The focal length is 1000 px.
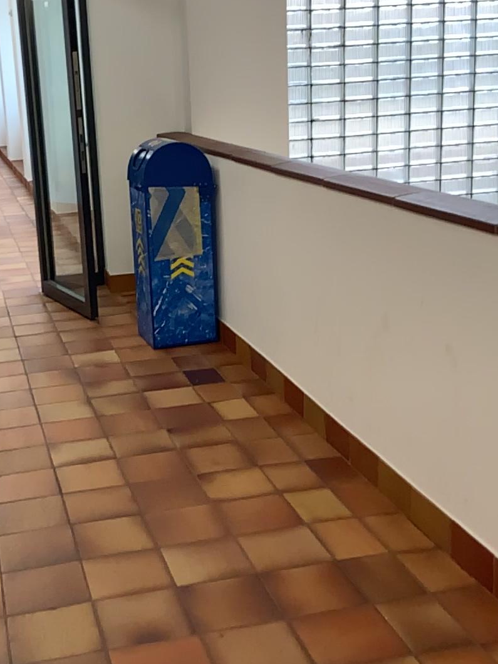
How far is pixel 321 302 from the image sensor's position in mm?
3983

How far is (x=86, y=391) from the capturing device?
454 centimetres

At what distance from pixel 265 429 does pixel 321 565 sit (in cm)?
113

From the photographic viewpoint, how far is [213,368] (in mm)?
4868

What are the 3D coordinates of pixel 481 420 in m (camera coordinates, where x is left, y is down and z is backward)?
(-0.65, 0.25, -2.87)

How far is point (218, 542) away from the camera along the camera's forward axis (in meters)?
3.17

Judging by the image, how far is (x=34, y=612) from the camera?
2782mm

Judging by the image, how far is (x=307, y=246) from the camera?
407 centimetres

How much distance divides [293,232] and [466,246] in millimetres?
1436

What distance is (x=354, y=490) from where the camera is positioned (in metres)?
3.53

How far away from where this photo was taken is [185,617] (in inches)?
108

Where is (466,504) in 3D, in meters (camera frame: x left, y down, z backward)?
(-0.63, 0.50, -2.99)

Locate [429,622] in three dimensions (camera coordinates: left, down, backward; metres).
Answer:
(-0.48, 0.77, -2.72)

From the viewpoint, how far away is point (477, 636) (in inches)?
104
